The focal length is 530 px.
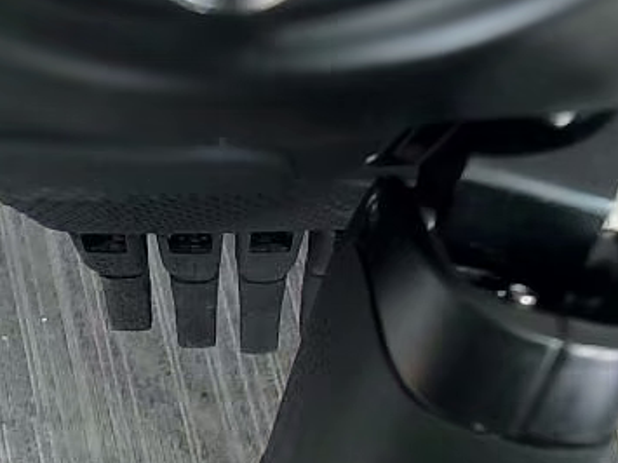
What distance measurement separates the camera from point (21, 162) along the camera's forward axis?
0.059 meters

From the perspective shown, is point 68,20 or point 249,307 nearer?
point 68,20

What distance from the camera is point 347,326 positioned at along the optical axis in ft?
0.214

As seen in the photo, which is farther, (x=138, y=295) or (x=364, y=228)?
(x=138, y=295)

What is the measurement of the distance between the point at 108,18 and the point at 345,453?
55mm

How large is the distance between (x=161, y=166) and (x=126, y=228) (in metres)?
0.029

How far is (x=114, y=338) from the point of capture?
1.669 feet

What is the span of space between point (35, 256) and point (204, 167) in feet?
1.751

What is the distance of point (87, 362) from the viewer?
497 millimetres

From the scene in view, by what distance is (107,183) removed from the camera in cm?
6.4

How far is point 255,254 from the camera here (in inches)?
4.61

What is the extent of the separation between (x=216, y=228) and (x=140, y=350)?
0.466m

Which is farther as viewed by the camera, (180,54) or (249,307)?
(249,307)

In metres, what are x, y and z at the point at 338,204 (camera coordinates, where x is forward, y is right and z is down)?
(0.076, 0.004, -0.003)

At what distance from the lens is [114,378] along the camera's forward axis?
49.7cm

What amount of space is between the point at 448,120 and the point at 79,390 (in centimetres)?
52.1

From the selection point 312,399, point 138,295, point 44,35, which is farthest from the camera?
point 138,295

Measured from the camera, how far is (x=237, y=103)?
0.054 meters

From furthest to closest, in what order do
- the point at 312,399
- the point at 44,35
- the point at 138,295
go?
1. the point at 138,295
2. the point at 312,399
3. the point at 44,35

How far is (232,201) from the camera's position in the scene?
76mm

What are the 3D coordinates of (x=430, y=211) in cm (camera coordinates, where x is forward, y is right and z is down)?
(6.3, 1.4, -0.2)

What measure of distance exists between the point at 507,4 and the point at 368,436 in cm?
4.7

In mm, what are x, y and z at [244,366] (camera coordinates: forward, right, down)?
(524, -66, 139)
